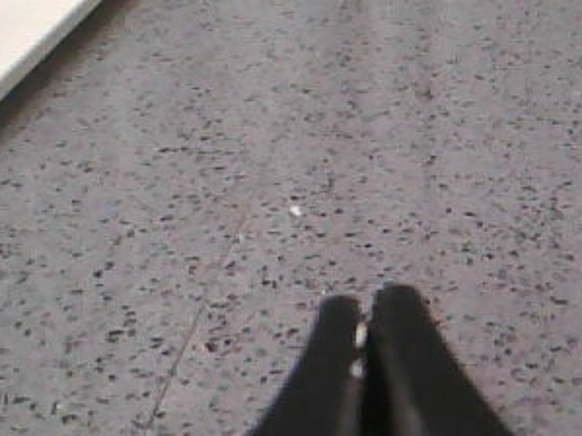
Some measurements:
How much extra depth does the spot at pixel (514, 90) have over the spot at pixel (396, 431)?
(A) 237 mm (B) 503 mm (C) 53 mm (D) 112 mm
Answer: A
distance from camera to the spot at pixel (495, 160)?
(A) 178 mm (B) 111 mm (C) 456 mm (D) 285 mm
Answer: D
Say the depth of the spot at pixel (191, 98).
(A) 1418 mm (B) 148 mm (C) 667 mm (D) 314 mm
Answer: D
